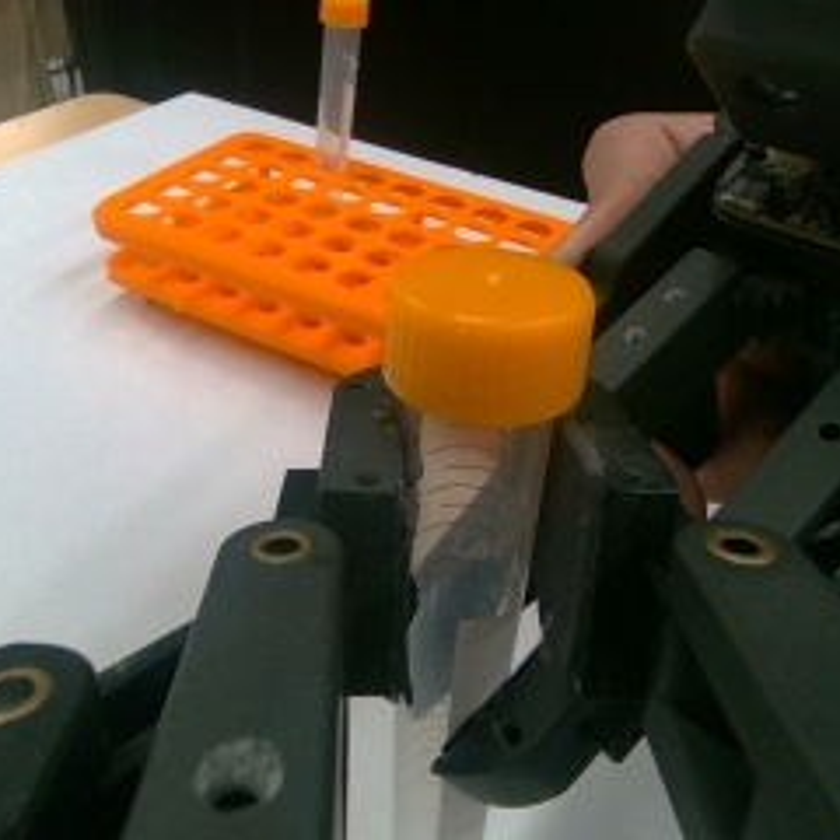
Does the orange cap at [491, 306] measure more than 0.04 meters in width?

No.

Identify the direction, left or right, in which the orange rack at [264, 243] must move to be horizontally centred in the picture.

right

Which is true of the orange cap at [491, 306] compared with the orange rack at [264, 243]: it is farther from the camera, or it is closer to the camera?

closer

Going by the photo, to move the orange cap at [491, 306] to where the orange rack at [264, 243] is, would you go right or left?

left

